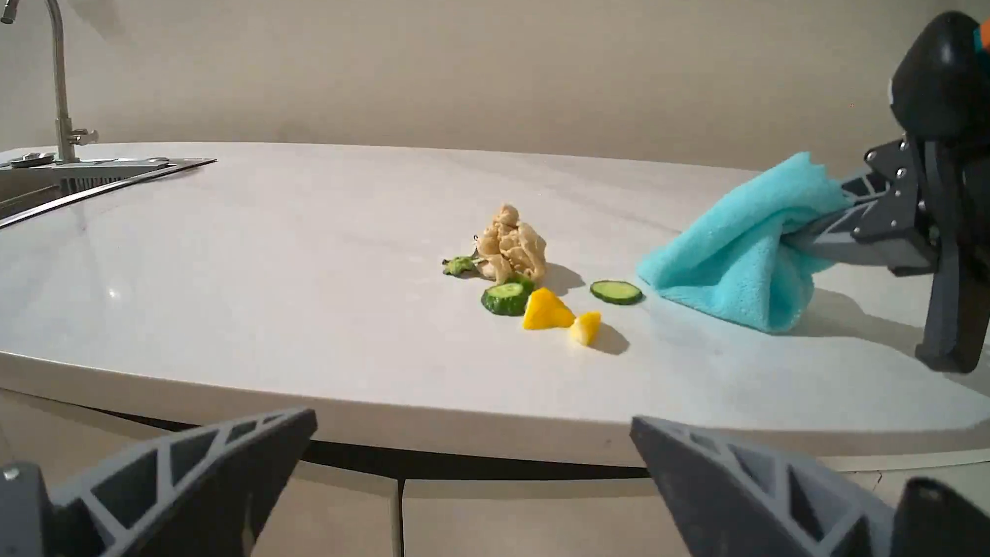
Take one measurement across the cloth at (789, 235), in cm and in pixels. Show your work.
True size ≈ 9.8 cm
Endpoints: (695, 309), (847, 192)
Size in the image = sqrt((847 - 695)^2 + (309 - 192)^2) = 192 px
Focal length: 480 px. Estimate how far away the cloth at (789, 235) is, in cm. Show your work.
Depth = focal length * true size / size in the image = 480 * 9.8 / 192 = 24.5 cm
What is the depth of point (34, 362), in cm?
18.2
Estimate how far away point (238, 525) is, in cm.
8.0
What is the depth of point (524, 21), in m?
1.004
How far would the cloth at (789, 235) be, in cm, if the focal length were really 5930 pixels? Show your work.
Depth = focal length * true size / size in the image = 5930 * 9.8 / 192 = 302.7 cm
